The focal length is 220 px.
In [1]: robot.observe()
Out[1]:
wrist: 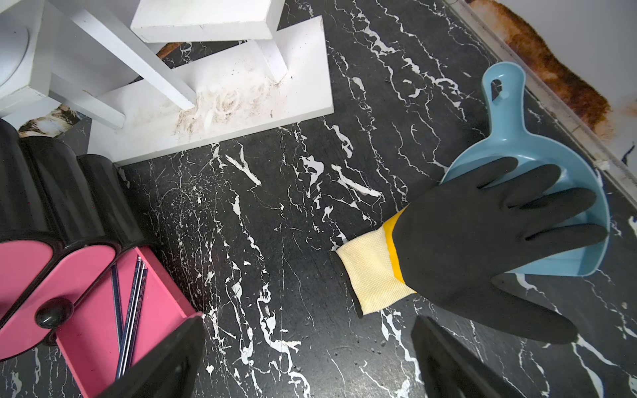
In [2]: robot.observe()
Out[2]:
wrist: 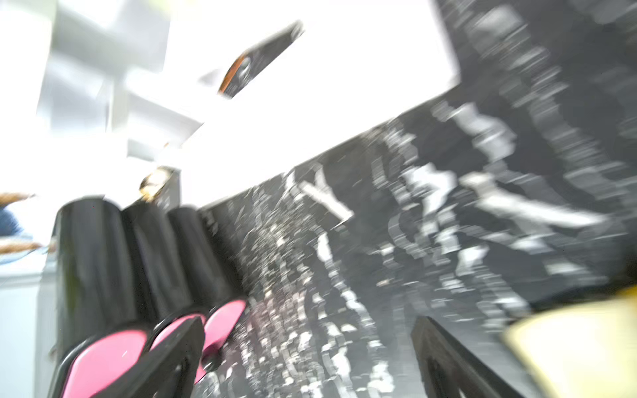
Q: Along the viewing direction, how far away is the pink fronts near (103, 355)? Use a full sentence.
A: By my estimate, the pink fronts near (103, 355) are 199 millimeters from the camera.
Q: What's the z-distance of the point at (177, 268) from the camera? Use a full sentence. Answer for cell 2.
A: The z-distance from the camera to the point at (177, 268) is 268 millimeters.
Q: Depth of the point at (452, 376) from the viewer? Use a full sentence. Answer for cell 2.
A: The distance between the camera and the point at (452, 376) comes out to 78 millimeters.
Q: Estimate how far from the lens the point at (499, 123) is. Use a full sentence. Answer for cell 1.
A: The depth at the point at (499, 123) is 234 millimeters.
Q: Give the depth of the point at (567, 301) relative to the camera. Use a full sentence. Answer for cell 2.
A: The camera is separated from the point at (567, 301) by 143 millimeters.
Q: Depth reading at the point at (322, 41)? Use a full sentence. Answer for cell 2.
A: From the lens, the point at (322, 41) is about 269 millimeters away.
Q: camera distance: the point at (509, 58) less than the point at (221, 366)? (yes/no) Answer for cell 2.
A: Yes
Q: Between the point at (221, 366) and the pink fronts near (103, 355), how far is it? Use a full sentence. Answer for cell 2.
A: Between the pink fronts near (103, 355) and the point at (221, 366), the distance is 183 millimeters.
